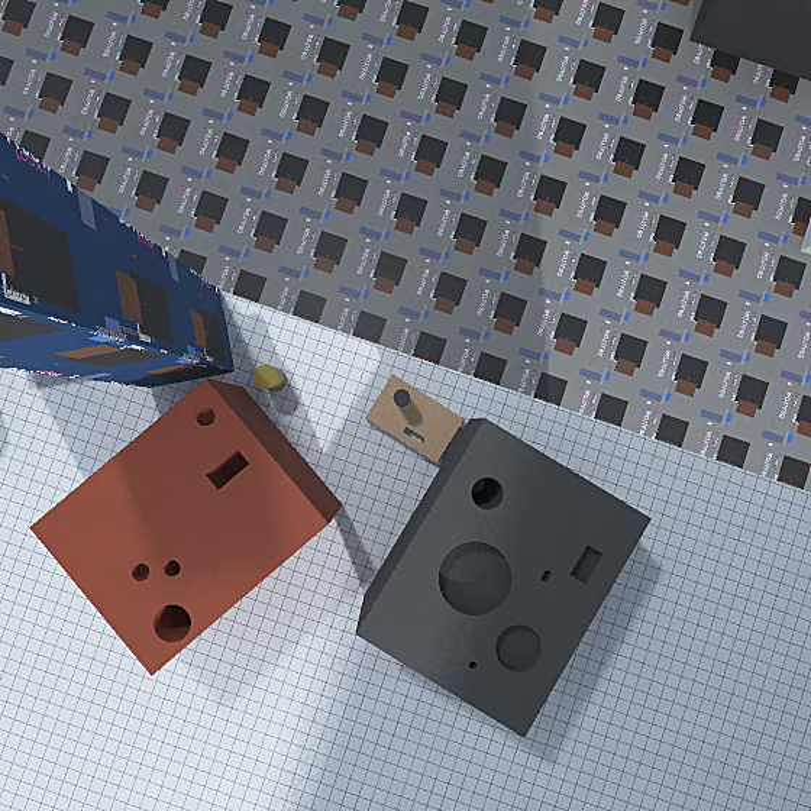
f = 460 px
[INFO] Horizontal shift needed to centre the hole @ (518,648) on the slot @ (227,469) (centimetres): 22
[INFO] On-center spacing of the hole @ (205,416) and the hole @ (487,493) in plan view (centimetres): 19
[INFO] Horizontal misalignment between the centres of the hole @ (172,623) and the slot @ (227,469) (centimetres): 10
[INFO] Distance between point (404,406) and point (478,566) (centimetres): 13
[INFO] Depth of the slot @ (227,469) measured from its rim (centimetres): 2
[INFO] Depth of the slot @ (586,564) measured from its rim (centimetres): 1
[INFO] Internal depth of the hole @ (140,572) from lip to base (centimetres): 1
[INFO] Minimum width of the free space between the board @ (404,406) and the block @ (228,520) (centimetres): 6
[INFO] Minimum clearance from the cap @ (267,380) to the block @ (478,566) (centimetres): 14
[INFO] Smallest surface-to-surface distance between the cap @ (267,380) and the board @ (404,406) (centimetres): 7
